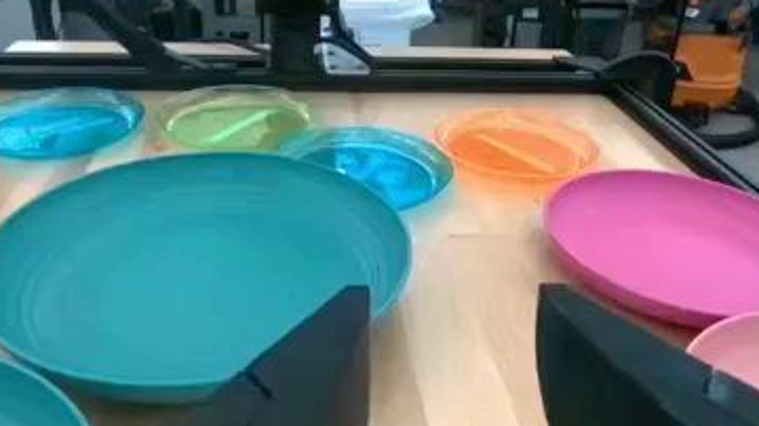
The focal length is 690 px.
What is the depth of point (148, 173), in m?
0.492
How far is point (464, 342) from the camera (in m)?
0.397
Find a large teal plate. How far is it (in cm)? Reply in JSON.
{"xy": [144, 277], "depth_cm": 42.7}
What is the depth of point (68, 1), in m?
0.684
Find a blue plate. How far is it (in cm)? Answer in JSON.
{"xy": [55, 123], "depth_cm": 62.8}
